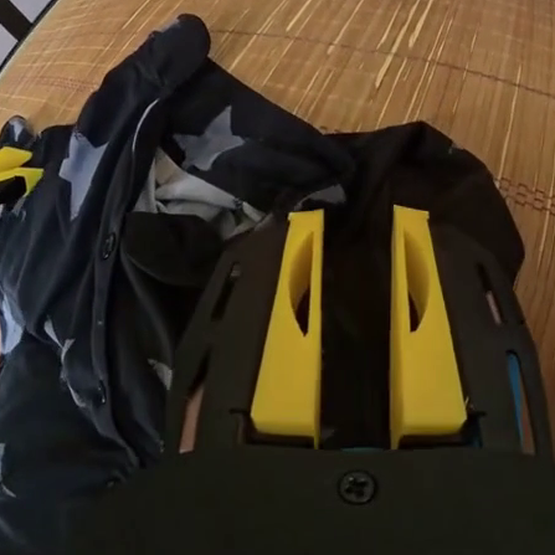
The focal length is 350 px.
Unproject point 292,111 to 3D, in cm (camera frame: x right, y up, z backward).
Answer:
(1.1, 18.0, -35.2)

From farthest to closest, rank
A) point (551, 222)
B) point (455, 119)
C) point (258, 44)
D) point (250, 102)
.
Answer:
point (258, 44), point (250, 102), point (455, 119), point (551, 222)

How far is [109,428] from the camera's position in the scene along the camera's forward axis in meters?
0.33

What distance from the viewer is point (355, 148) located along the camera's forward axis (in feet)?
0.89

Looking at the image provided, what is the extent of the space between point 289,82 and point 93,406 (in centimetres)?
42.0

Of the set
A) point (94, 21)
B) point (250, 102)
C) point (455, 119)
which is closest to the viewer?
point (455, 119)

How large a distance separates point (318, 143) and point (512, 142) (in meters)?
0.19

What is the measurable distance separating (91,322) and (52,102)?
1.613 feet

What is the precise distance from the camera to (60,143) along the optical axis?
1.534ft

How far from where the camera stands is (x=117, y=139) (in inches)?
14.53

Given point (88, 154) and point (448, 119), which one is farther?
point (88, 154)

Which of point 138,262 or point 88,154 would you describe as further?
point 88,154

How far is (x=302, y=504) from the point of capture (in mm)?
50

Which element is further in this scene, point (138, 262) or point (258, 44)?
point (258, 44)

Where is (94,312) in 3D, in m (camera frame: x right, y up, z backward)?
(-0.189, -0.040, -0.344)

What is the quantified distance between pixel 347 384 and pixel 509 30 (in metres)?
0.43

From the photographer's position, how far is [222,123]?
0.34 m

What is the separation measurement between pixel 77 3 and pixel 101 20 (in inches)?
11.77

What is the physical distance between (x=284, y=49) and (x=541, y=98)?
1.038 feet

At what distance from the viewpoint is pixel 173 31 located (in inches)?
14.60

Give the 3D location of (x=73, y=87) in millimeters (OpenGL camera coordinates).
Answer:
(-406, 331, -550)

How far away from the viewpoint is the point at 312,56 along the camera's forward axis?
0.36 m

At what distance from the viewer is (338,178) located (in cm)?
26.9
